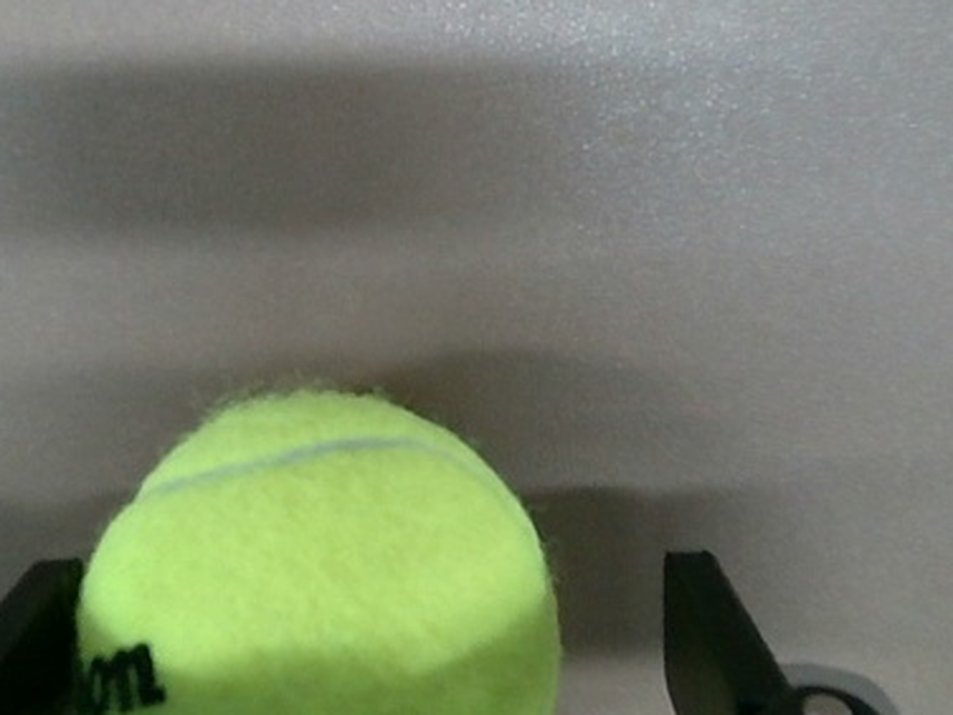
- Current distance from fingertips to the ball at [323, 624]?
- The distance separating the ball at [323, 624] from the fingertips is 5.1 cm.
